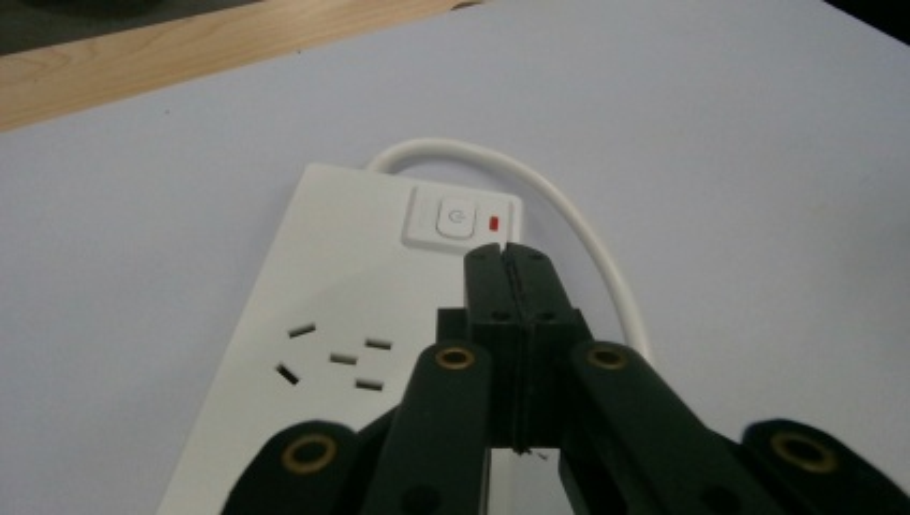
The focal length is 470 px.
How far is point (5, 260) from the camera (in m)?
0.17
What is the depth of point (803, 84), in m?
0.30
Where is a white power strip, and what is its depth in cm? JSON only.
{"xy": [344, 312], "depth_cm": 14.4}
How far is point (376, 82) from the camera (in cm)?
24.9
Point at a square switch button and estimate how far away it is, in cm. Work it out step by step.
Pixel: (456, 217)
Edges: (438, 215), (472, 221)
Apparent size = √((472 - 438)² + (221 - 215)²) = 35 px
True size ≈ 1.2 cm
Depth = focal length · true size / apparent size = 470 · 1.2 / 35 = 16.1 cm
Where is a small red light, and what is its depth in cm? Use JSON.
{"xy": [494, 224], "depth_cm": 16.8}
